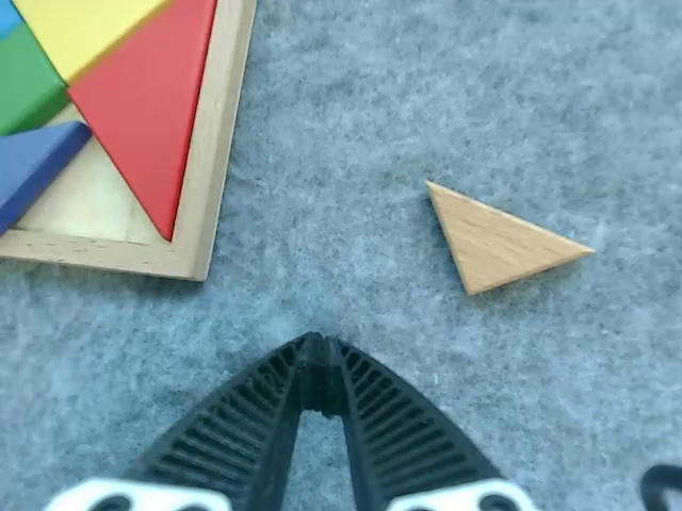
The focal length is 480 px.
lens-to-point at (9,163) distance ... 6 in
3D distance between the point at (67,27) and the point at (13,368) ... 5 in
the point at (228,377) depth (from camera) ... 6 in
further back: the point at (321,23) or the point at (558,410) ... the point at (321,23)
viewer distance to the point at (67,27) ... 7 in
